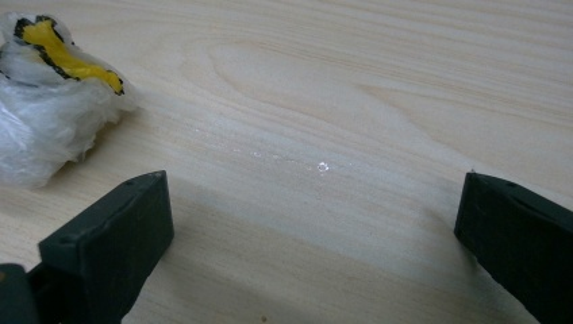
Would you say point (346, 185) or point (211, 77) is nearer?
point (346, 185)

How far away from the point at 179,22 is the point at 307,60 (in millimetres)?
68

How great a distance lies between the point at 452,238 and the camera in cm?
9.6

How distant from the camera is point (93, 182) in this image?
0.105 m

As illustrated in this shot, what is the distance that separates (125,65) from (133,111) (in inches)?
1.08

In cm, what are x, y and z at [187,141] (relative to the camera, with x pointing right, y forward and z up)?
(-3.8, 11.3, 0.8)

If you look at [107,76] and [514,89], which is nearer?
[107,76]

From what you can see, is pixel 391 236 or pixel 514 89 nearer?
pixel 391 236

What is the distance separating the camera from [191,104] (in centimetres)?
12.1

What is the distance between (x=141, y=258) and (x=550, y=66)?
0.177 meters

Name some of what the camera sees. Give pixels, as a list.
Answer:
- crumpled clear wrapper (54,101)

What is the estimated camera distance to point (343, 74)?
0.422ft

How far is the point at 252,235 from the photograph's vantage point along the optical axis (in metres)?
0.097

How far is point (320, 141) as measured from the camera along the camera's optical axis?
0.113m

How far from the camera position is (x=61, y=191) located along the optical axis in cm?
10.4

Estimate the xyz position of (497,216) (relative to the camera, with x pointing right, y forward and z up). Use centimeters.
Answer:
(5.1, 7.0, -1.3)

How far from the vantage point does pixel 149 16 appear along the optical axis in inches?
5.79

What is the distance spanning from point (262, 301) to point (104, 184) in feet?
0.228
